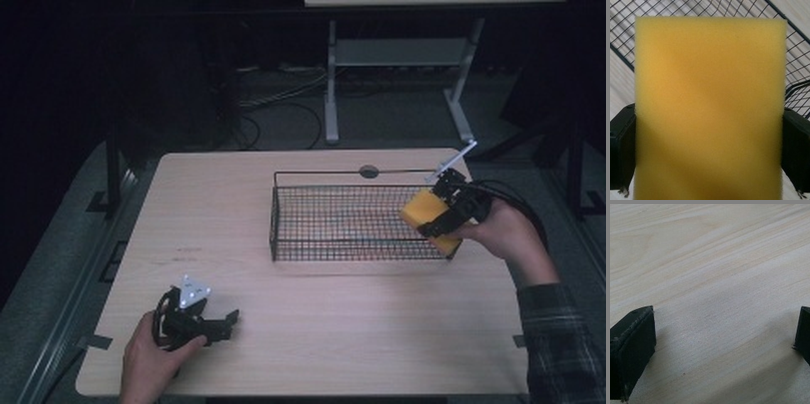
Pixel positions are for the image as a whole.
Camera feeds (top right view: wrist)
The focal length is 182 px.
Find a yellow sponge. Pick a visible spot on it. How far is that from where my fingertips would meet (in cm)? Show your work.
Where the fingertips would meet: pixel (701, 110), depth ≈ 11.2 cm
Yellow sponge: pixel (710, 108), depth ≈ 7.7 cm
Forward = object depth - fingertip depth = 7.7 - 11.2 = -3.5 cm
Right of the fingertips ≈ 0.1 cm
Down from the fingertips ≈ -0.3 cm
Straight-line distance = sqrt(forward^2 + right^2 + down^2) = sqrt((-3.5)^2 + 0.1^2 + (-0.3)^2) = 3.5 cm
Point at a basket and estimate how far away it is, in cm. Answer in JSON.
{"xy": [801, 53], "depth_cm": 25.8}
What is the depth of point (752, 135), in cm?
7.9
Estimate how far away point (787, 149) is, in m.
0.08
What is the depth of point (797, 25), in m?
0.26
